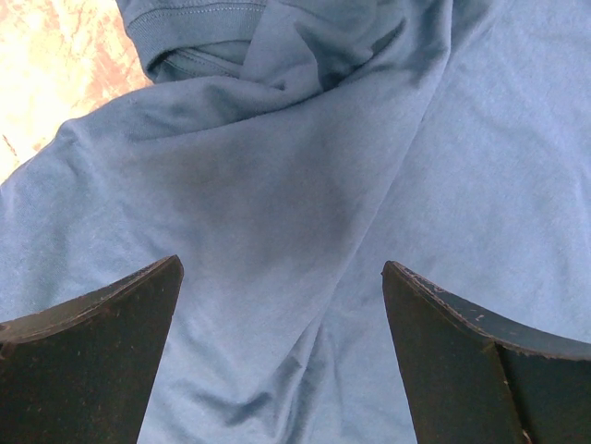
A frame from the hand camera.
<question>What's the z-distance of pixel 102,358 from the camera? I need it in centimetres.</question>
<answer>roughly 9.0 centimetres</answer>
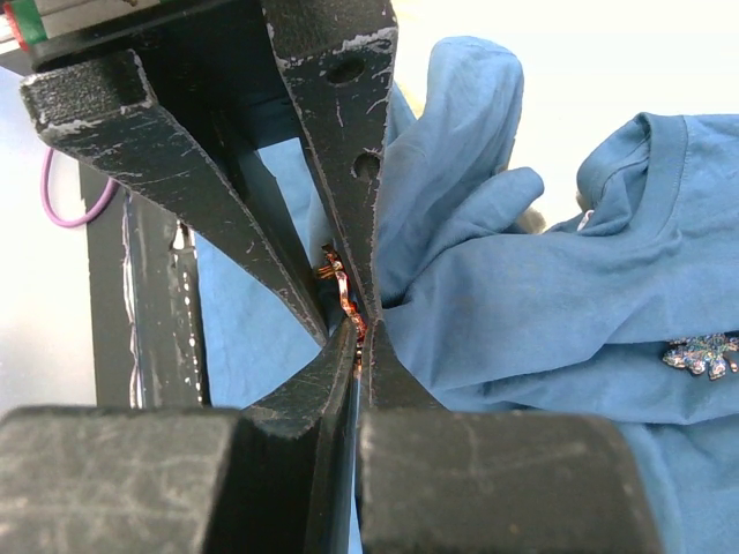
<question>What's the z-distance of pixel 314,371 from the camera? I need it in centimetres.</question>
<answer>roughly 9.9 centimetres</answer>
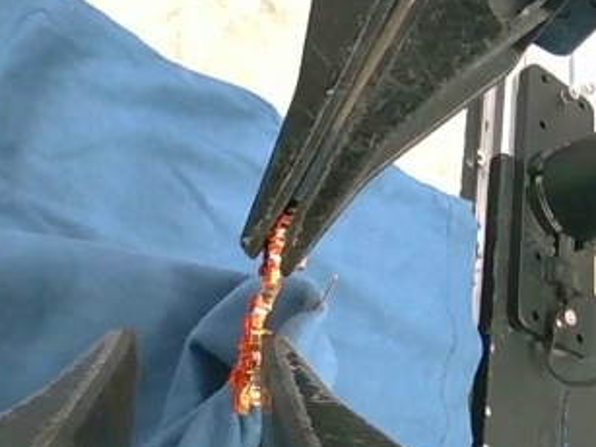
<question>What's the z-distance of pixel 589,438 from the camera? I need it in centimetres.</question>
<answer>roughly 46.5 centimetres</answer>
